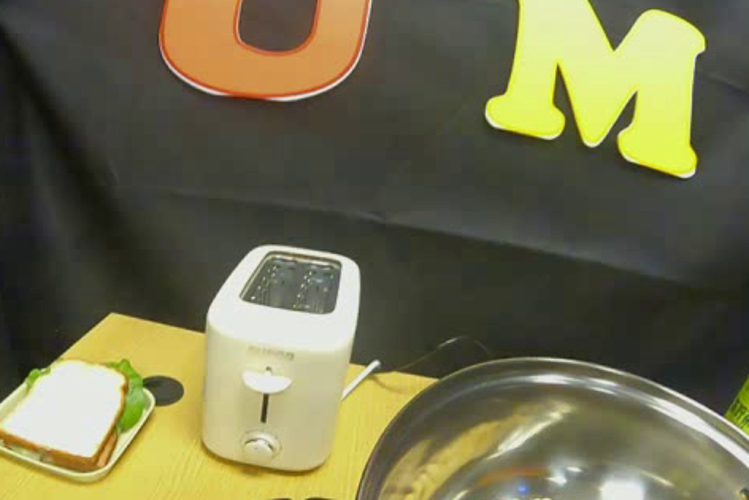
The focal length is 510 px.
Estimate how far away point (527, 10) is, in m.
0.52
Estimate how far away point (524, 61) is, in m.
0.55
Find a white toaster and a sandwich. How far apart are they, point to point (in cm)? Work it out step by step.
White toaster: pixel (284, 310), depth ≈ 40.2 cm
Sandwich: pixel (59, 424), depth ≈ 38.5 cm
Difference across the image ≈ 22.3 cm
Depth difference = 40.2 - 38.5 = 1.7 cm
Distance = sqrt(difference across the image^2 + depth difference^2) = sqrt(22.3^2 + 1.7^2) = 22.4 cm
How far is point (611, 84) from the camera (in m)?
0.54
